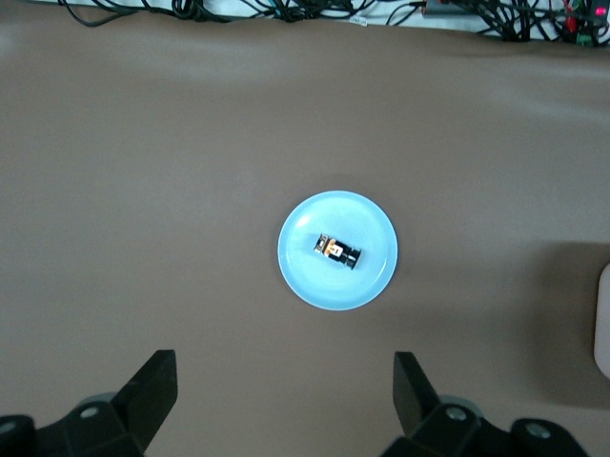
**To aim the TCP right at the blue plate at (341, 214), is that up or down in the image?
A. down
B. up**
B

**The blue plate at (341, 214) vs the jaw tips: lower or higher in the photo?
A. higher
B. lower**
A

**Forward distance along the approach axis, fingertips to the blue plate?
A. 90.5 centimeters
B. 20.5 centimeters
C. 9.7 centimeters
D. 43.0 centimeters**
D

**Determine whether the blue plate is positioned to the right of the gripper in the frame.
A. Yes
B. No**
A

